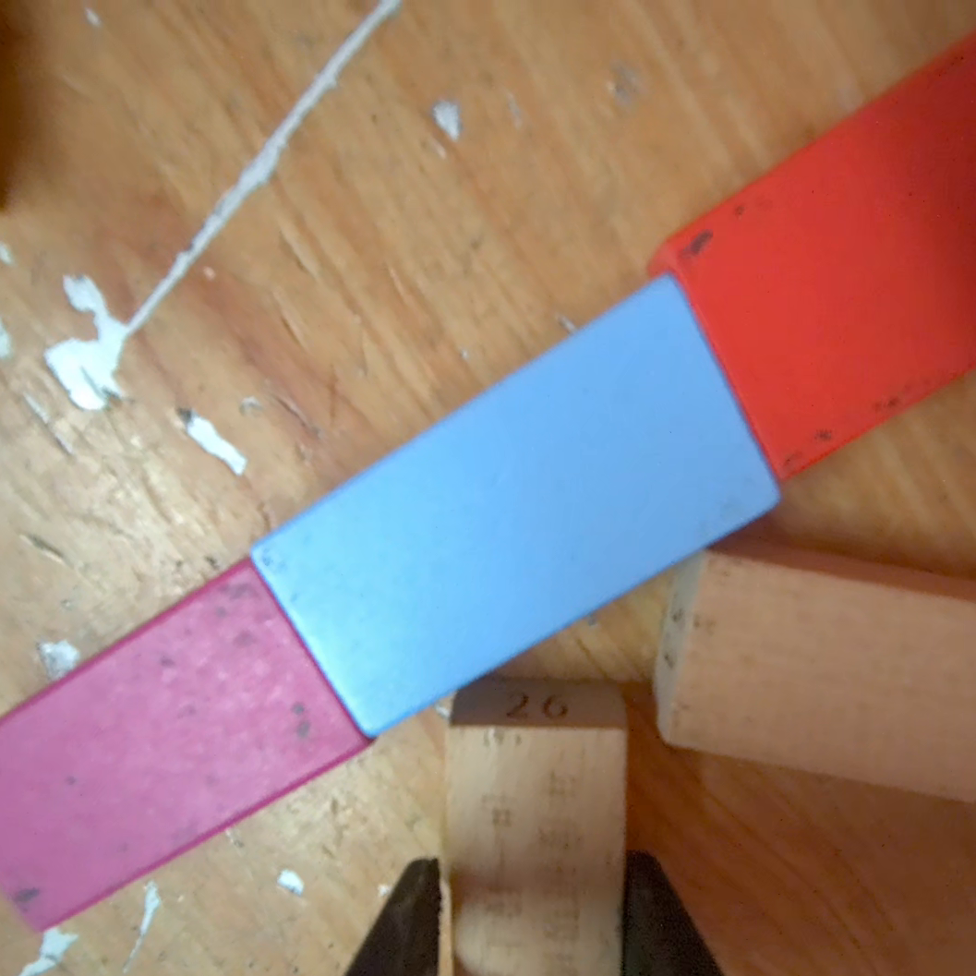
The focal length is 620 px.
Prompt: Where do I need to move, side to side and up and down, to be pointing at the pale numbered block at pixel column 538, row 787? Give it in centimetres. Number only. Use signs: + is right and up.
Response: 0.0, 2.4

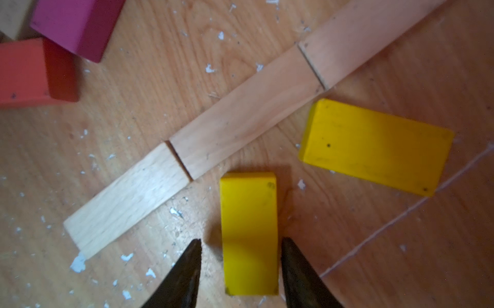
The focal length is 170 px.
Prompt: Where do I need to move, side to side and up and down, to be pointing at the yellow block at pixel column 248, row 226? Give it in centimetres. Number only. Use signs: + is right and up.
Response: 0.3, 1.8

